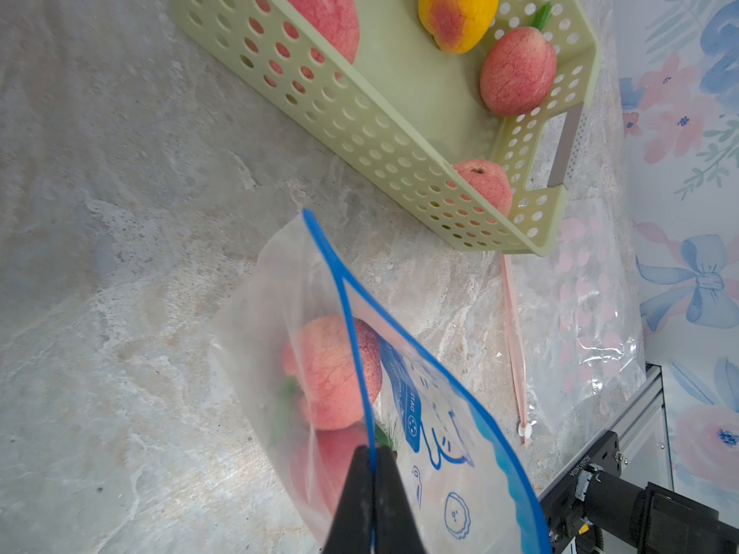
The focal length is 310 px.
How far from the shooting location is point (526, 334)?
1.162 ft

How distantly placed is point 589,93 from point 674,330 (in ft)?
1.589

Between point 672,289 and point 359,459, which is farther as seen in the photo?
point 672,289

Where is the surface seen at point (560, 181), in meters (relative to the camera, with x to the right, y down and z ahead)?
(0.158, -0.074, 0.255)

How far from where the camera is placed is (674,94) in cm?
47.3

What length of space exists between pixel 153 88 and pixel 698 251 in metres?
0.718

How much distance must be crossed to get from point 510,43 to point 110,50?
0.292 metres

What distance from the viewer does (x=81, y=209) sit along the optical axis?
16.4 cm

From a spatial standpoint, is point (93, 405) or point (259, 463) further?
point (259, 463)

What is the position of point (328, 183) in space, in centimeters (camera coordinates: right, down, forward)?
(-3.0, -6.5, 23.4)

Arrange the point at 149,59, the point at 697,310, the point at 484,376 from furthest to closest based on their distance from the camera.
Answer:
the point at 697,310
the point at 484,376
the point at 149,59

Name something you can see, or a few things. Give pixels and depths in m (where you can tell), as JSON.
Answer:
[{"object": "marble floor", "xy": [81, 287], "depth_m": 0.164}, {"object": "bag", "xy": [440, 407]}]

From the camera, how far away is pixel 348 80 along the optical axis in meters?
0.160

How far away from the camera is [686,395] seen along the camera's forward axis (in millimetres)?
532

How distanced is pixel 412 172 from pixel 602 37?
0.479 metres

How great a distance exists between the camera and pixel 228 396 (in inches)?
7.82

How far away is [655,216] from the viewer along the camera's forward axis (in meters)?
0.519

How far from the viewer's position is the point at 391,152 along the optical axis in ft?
0.658
